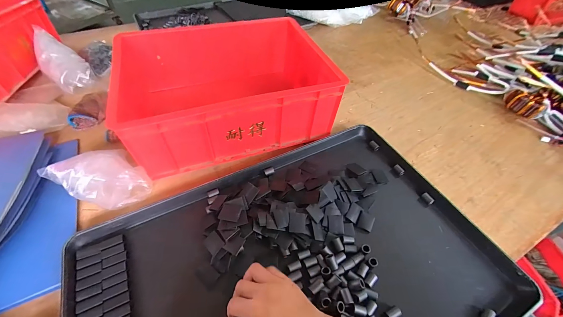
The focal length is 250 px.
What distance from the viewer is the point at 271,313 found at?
10.45 inches

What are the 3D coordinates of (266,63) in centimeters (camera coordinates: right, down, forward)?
(-4.2, -27.0, 69.8)

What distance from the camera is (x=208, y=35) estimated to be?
605 millimetres

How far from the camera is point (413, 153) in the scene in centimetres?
54.6

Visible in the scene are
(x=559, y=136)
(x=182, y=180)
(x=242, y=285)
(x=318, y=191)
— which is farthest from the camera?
(x=559, y=136)

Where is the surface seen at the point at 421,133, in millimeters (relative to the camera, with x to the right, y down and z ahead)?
(330, -59, 577)

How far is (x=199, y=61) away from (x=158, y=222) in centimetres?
42.1

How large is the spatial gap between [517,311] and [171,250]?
20.51 inches

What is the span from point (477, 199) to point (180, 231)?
553 millimetres

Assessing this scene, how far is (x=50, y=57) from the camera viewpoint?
62.1cm

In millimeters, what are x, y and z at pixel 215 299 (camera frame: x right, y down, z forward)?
(-96, 203, 355)

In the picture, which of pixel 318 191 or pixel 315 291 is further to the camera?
pixel 318 191

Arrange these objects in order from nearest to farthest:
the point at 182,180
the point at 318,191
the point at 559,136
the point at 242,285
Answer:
the point at 242,285 < the point at 318,191 < the point at 182,180 < the point at 559,136

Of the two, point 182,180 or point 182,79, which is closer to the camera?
point 182,180

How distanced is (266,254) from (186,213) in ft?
0.536

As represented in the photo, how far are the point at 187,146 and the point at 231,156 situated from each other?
0.291ft

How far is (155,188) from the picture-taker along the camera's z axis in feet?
1.525

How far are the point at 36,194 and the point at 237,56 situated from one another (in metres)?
0.522

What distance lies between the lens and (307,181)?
1.534 feet

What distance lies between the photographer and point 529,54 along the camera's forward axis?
2.079 feet

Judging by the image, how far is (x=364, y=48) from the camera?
0.844 meters

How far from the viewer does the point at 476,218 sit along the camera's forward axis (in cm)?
45.7
